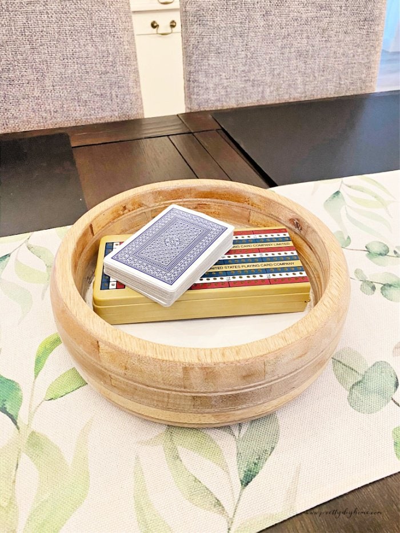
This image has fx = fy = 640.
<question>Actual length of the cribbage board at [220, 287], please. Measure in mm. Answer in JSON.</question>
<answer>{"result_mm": 177}</answer>
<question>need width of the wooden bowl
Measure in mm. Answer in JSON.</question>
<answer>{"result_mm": 214}</answer>
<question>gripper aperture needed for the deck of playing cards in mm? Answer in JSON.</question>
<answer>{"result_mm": 65}</answer>
